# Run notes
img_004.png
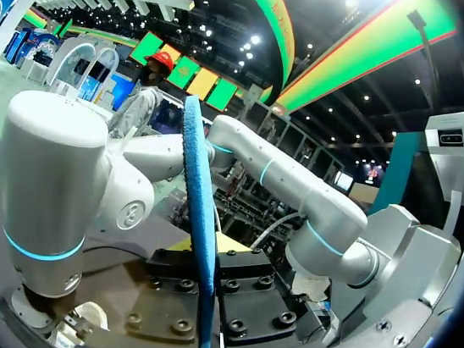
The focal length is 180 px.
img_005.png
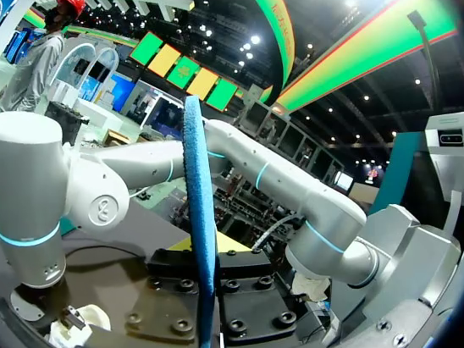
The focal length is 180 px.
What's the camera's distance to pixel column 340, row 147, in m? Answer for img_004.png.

About 7.23 m.

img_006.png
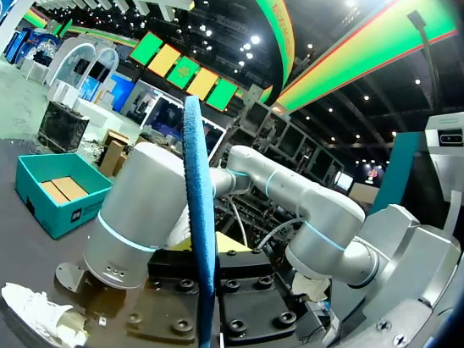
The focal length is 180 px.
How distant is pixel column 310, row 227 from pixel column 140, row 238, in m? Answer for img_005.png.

About 0.68 m.

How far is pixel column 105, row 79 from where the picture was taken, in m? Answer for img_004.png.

About 4.30 m.

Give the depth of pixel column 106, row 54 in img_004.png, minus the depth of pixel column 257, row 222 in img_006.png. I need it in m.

1.13 m.

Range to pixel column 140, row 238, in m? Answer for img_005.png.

About 0.68 m.

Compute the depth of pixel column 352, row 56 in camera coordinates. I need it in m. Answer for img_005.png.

About 2.86 m.

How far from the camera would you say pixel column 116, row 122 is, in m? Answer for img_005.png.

About 4.43 m.

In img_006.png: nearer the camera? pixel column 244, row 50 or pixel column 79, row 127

Pixel column 79, row 127.

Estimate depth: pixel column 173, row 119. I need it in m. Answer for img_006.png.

About 6.62 m.

